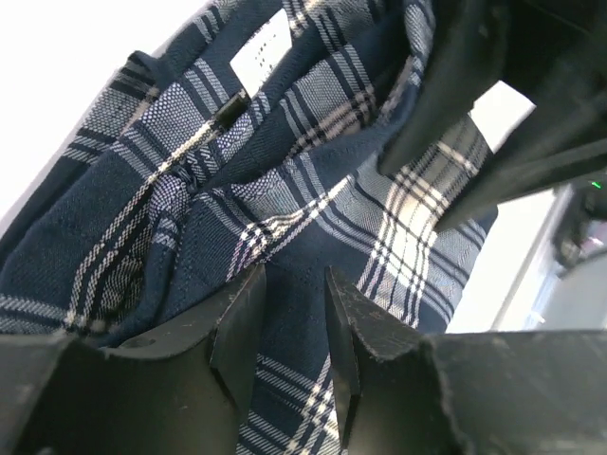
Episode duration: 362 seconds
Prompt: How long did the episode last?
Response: The episode lasted 362 seconds.

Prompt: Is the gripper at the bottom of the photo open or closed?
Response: The gripper at the bottom is open, with a gap between its fingers.

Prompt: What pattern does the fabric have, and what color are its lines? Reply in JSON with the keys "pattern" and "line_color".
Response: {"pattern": "plaid", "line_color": "white"}

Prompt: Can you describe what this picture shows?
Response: A dark navy plaid garment or cloth lies crumpled on a white surface, with black gripper fingers in front of it and another blurry black gripper reaching in from the upper right.

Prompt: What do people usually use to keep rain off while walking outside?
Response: An umbrella

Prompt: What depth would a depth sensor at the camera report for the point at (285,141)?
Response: 14.1 cm

